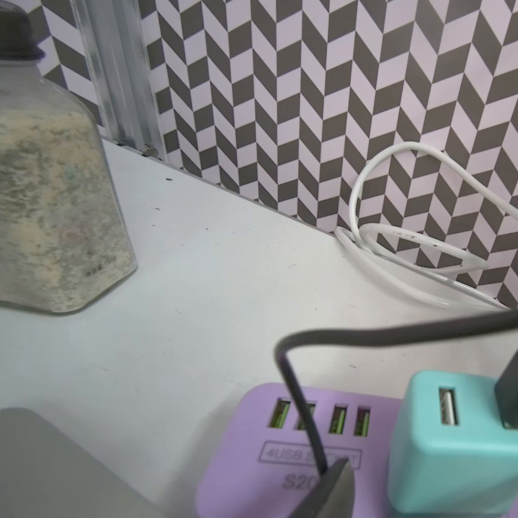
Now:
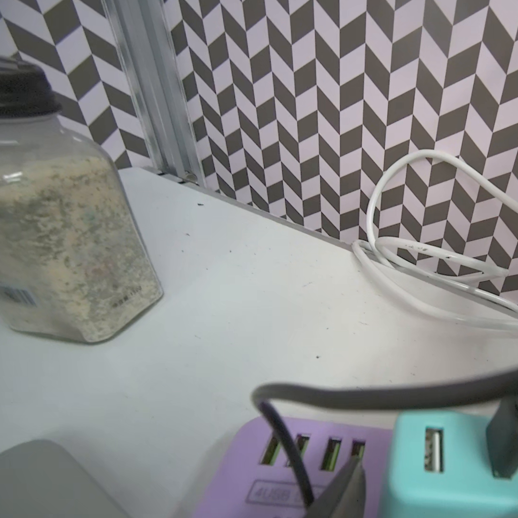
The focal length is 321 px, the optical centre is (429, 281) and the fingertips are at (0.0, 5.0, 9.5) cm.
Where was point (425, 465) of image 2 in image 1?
[441, 419]
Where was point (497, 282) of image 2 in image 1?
[475, 275]
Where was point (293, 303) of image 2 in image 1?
[278, 283]
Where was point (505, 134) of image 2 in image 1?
[489, 133]
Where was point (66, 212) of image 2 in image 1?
[44, 168]
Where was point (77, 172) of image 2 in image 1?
[58, 126]
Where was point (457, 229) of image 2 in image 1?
[438, 222]
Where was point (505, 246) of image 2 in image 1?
[484, 240]
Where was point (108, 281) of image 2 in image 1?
[83, 247]
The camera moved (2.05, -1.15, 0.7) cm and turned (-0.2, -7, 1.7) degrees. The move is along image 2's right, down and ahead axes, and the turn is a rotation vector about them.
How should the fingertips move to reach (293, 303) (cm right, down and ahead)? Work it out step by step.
Same point in image 1: (278, 283)
Lens distortion: small
Without the rotation = (278, 283) rotated by (0.2, 7, -1.7) degrees = (324, 286)
Shift in x = 324 - 293 = 31 px
Pixels from centre = 324 - 429 = -105 px
Depth = (focal length * move right - pixels from centre * move ahead) / shift = (321 * 2.05 - (-105) * 0.7) / 31 = (658.05 - (-73.5)) / 31 = 731.55 / 31 = 23.6 cm
Right of the camera: about -10.1 cm
Down from the camera: about 1.5 cm
From the fingertips = (right, down, depth) - fingertips = (-10.1, 1.5, 23.6) - (0.0, 5.0, 9.5) = (-10.1, -3.5, 14.1) cm
Is that point where the fingertips would close? no
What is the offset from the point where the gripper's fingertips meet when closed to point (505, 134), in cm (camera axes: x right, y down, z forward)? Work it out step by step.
Same point in image 1: (489, 133)
Lens distortion: small
Without the rotation = (489, 133) rotated by (0.2, 7, -1.7) degrees = (526, 125)
Shift in x = 526 - 505 = 21 px
Pixels from centre = 526 - 429 = 97 px
Depth = (focal length * move right - pixels from centre * move ahead) / shift = (321 * 2.05 - 97 * 0.7) / 21 = (658.05 - 67.9) / 21 = 590.15 / 21 = 28.1 cm
Right of the camera: about 6.7 cm
Down from the camera: about -12.1 cm
From the fingertips = (right, down, depth) - fingertips = (6.7, -12.1, 28.1) - (0.0, 5.0, 9.5) = (6.7, -17.1, 18.6) cm
Is that point where the fingertips would close? no
